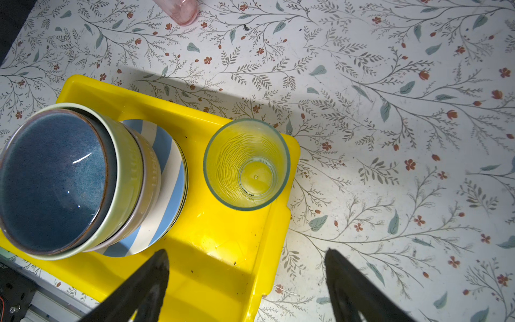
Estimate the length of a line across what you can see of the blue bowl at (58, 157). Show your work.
Real span ≈ 13.9 cm
Edges: (58, 108), (58, 253)
Span in pixels = 253 - 108 = 145 px
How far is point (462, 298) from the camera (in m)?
0.246
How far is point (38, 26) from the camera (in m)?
0.443
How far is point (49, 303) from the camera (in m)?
0.315
